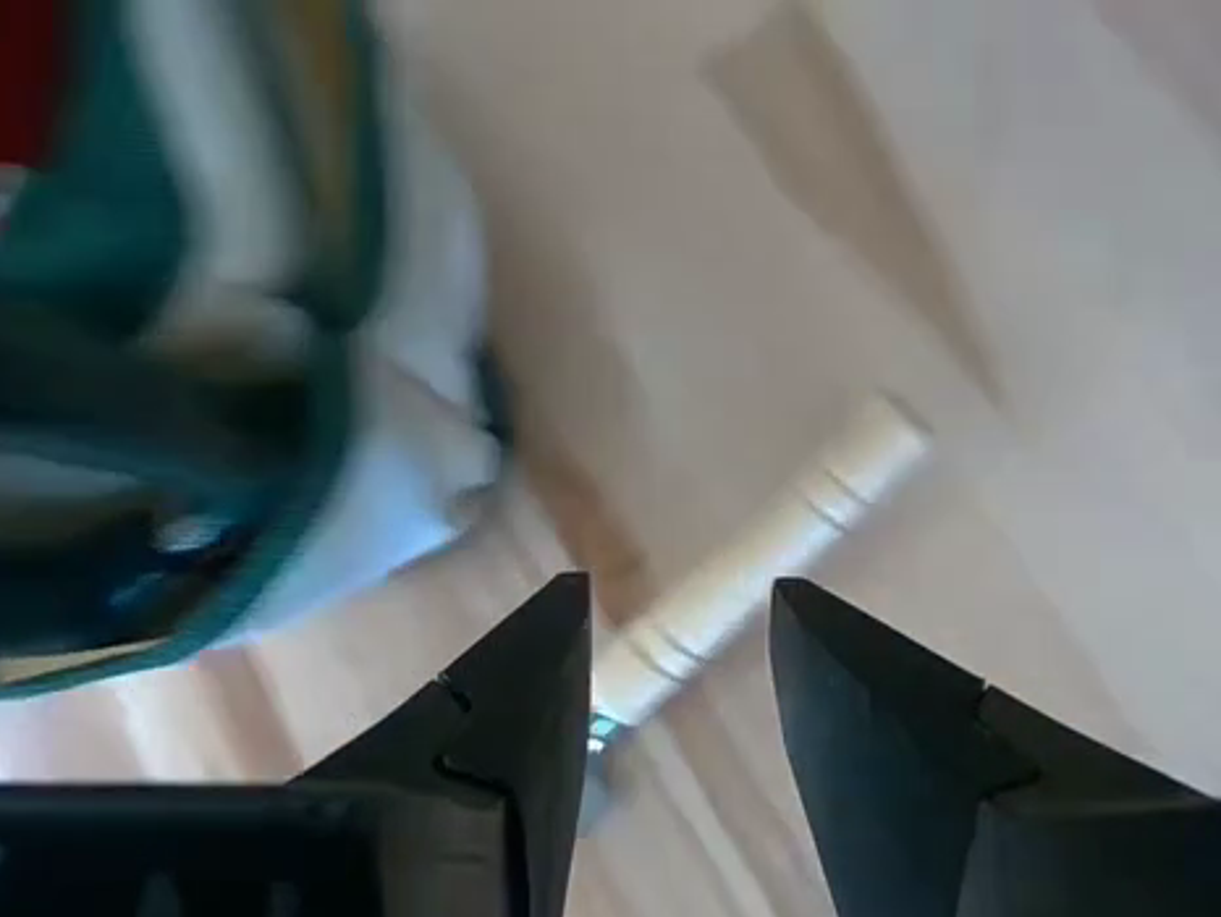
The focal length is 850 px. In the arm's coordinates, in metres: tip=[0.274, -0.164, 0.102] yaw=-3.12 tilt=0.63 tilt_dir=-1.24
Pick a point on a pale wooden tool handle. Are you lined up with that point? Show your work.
Pale wooden tool handle: at (682, 630)
Where the gripper would land if lowered vertically: (738, 657)
Error right in the image ~ -0.011 m
Error up in the image ~ 0.005 m
Image right, in the arm's axes = (cos(yaw), sin(yaw)) = (cos(-3.12), sin(-3.12)) = (-1.000, -0.022)
Image up, in the arm's axes = (-sin(yaw), cos(yaw)) = (0.022, -1.000)
Move = error right * image right + error up * image up = -0.011 * (-1.000, -0.022) + 0.005 * (0.022, -1.000) = (0.011, -0.005) m
Target = tip + move = (0.274, -0.164) + (0.011, -0.005) = (0.285, -0.169) m
Distance to move = sqrt(0.011**2 + (-0.005)**2) = 0.012 m
Lined up (within 0.02 m)? 0.012 < 0.02, so yes
